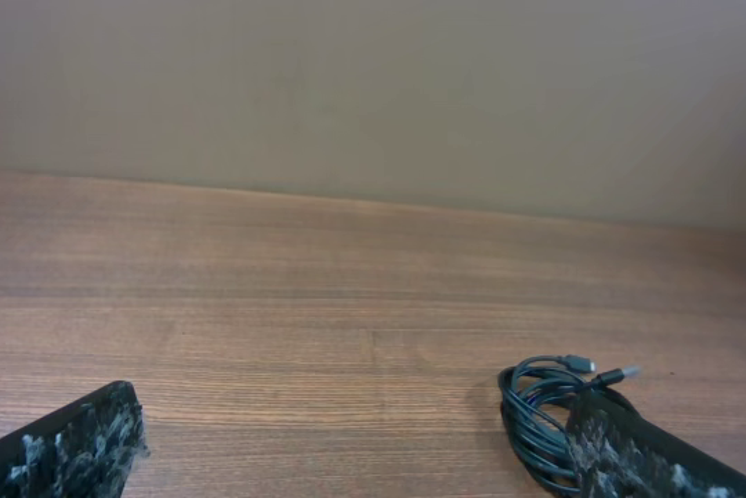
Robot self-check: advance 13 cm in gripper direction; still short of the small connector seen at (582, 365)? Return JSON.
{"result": true}
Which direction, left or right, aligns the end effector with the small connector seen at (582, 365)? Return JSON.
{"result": "right"}
